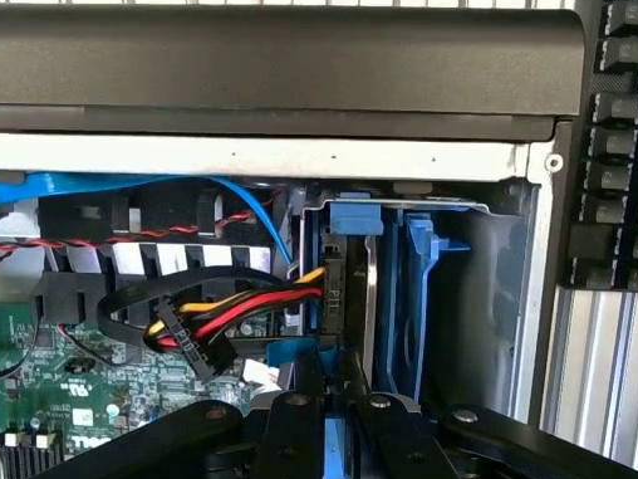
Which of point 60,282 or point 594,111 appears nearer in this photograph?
point 60,282

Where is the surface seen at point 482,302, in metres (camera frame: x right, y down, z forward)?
(0.063, 0.024, 0.195)

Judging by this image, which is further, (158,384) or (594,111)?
(158,384)

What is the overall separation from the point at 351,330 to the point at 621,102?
0.214 metres

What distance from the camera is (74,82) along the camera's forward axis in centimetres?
13.4

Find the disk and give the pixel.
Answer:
(338, 456)

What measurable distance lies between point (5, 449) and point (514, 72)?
0.373m

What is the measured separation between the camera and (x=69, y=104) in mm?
135

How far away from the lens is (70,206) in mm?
212

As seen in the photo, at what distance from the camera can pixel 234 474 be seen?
98 mm

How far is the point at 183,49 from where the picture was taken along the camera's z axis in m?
0.133

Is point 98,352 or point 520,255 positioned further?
point 98,352

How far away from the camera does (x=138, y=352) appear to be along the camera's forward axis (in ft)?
1.026

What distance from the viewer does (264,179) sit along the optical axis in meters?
0.153

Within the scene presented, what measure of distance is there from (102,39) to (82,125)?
0.025 m

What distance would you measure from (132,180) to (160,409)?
0.701 feet

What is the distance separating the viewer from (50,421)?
32.2 centimetres

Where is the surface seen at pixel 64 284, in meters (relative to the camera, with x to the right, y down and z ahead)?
(-0.119, 0.021, 0.225)
